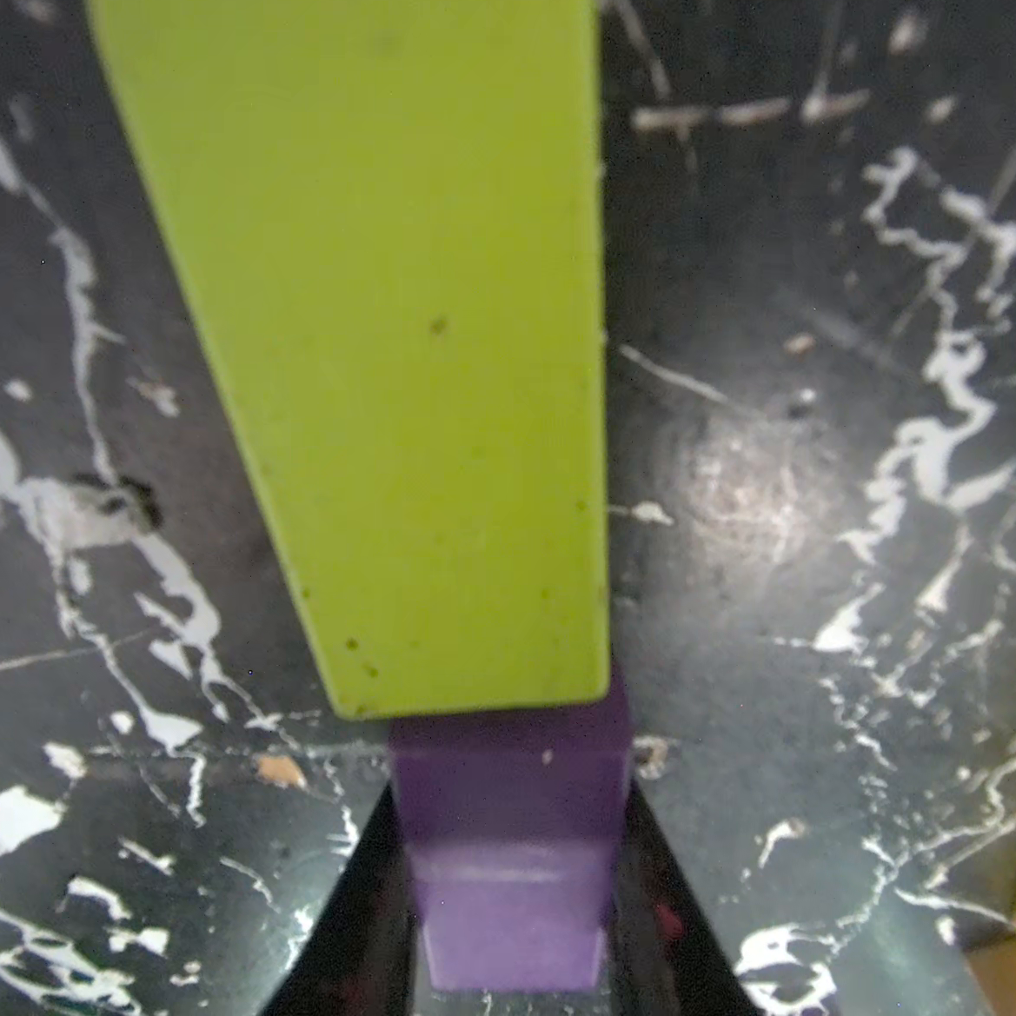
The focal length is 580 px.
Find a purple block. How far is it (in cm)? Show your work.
Location: (510, 803)
Edge pixels: (409, 859), (622, 825)
Size in the image = √((622 − 409)² + (859 − 825)²) = 216 px
Physical size ≈ 2.9 cm
Depth = focal length × physical size / size in the image = 580 × 2.9 / 216 = 7.8 cm
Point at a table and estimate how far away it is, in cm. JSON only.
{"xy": [837, 425], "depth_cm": 6.1}
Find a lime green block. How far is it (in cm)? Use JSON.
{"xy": [394, 334], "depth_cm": 4.2}
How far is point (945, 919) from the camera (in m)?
0.116
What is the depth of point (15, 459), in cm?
6.5
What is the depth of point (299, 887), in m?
0.112
